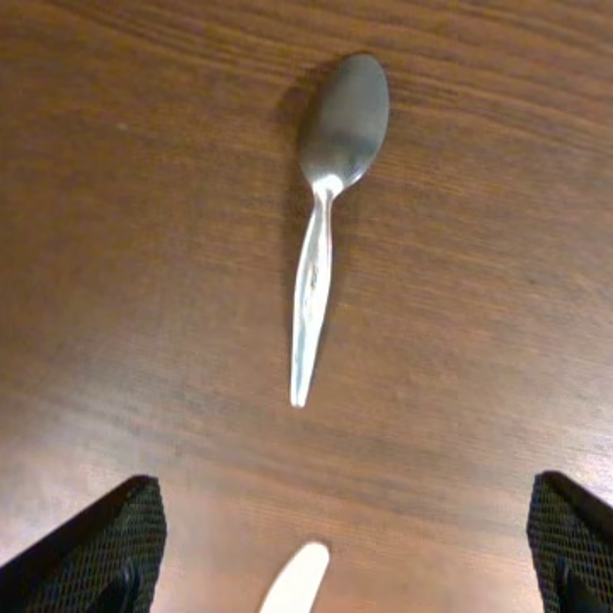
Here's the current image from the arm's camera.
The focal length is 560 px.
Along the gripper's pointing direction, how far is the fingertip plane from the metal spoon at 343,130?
11.4 cm
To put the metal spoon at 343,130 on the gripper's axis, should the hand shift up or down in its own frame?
up
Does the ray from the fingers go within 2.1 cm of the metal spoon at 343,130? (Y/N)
N
